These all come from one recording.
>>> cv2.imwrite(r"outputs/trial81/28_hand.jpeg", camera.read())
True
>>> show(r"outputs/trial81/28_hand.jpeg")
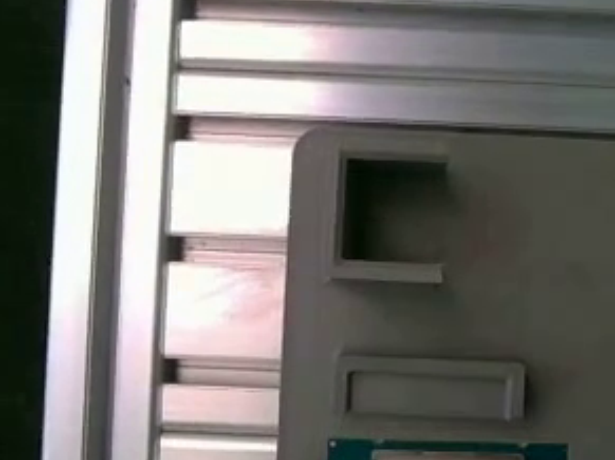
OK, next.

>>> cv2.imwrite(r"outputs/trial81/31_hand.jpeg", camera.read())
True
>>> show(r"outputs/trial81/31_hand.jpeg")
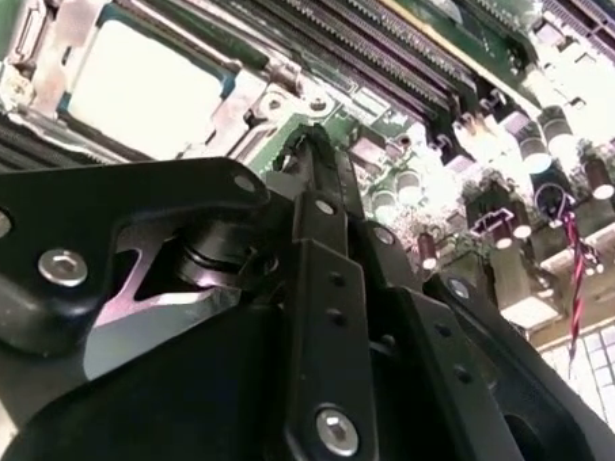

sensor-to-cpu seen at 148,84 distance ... 16 centimeters
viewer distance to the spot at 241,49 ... 15 centimeters
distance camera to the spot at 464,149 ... 16 centimeters
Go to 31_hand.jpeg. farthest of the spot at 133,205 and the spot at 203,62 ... the spot at 203,62
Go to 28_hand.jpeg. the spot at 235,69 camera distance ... 28 centimeters
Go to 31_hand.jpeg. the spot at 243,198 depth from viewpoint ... 11 centimeters
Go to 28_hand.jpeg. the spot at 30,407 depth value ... 115 centimeters
